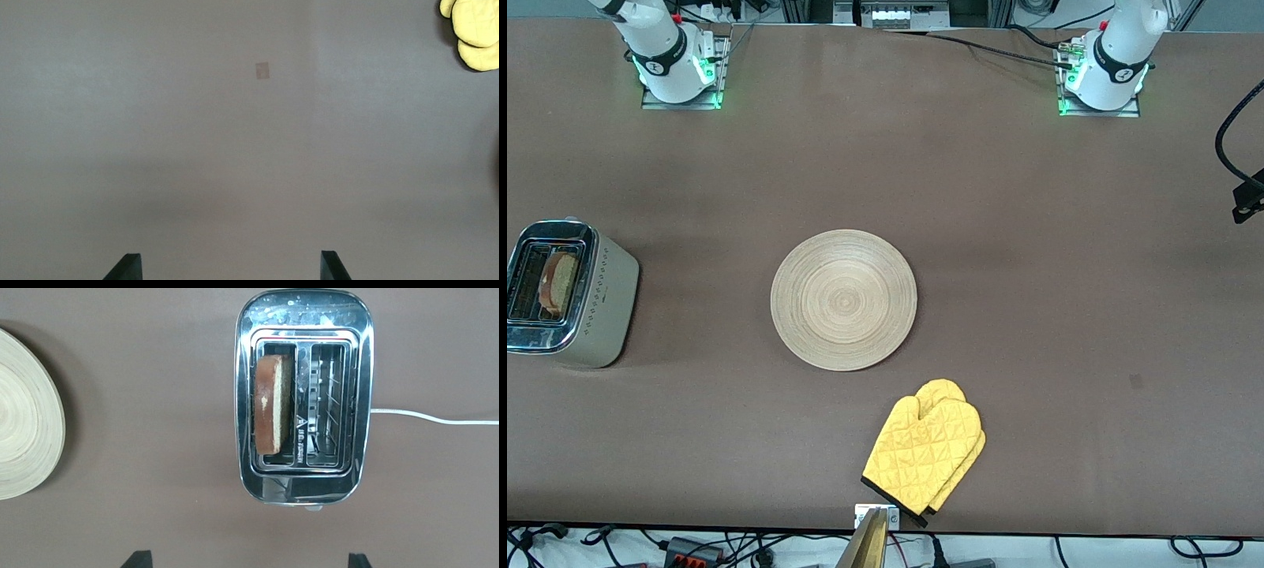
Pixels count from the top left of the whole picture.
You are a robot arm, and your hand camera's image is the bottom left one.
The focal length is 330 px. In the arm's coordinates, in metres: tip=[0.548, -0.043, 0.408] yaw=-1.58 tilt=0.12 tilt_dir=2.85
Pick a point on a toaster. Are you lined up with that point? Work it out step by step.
Toaster: at (303, 318)
Going straight down, the gripper lands at: (269, 454)
Error right in the picture: about 0.037 m
Error up in the picture: about 0.140 m
Picture right, in the arm's axes = (cos(yaw), sin(yaw)) = (cos(-1.58), sin(-1.58)) = (-0.009, -1.000)
Picture up, in the arm's axes = (-sin(yaw), cos(yaw)) = (1.000, -0.009)
Move = error right * picture right + error up * picture up = 0.037 * (-0.009, -1.000) + 0.140 * (1.000, -0.009) = (0.140, -0.038) m
New position = tip + move = (0.548, -0.043) + (0.140, -0.038) = (0.688, -0.081) m
Distance to move = sqrt(0.140^2 + (-0.038)^2) = 0.145 m
Lined up (within 0.02 m)? 0.145 >= 0.02, so no
